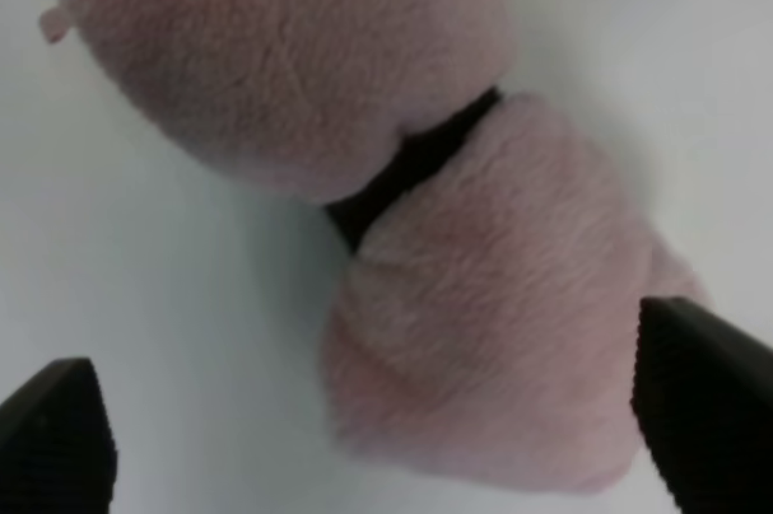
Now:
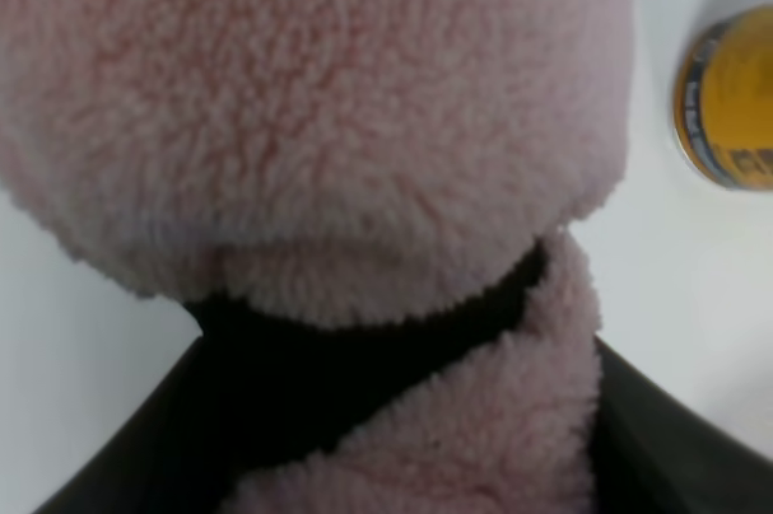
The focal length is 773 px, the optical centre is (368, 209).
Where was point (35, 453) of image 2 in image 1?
[231, 314]
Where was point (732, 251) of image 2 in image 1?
out of view
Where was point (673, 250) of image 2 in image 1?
out of view
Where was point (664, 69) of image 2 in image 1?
out of view
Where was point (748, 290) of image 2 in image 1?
out of view
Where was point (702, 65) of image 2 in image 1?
out of view
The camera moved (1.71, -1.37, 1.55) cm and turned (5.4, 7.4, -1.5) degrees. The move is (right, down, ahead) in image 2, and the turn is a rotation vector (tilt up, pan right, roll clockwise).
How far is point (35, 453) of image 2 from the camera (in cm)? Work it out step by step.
Match in image 1: (231, 314)
Lens distortion: small
Without the rotation = (231, 314) rotated by (-5.4, -7.4, 1.5) degrees = (118, 389)
Disparity in x = 118 - 35 = 83 px
Pixels from centre = 118 - 368 = -250 px
Depth = (focal length * move right - pixels from centre * move ahead) / disparity = (773 * 1.71 - (-250) * 1.55) / 83 = (1321.83 - (-387.5)) / 83 = 1709.33 / 83 = 20.6 cm
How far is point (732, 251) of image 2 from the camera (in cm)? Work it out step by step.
Match in image 1: out of view, so can't triangulate
Estimated depth: about 27.6 cm
